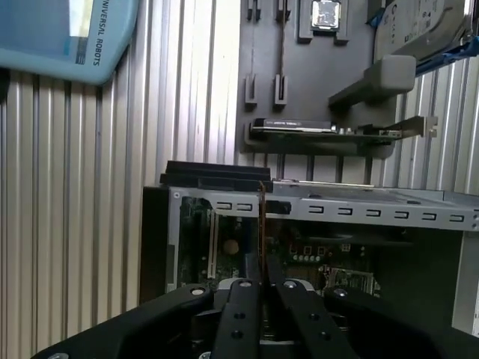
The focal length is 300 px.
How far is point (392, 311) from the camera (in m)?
0.10
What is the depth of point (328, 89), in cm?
37.7
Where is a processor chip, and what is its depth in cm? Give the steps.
Position in the image: (325, 16)
Edges: (312, 14), (339, 16)
Span in the image = √((339 − 312)² + (16 − 14)²) = 27 px
True span ≈ 3.3 cm
Distance from the camera = focal length × true span / span in the image = 300 × 3.3 / 27 = 36.7 cm
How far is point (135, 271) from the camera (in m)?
0.40
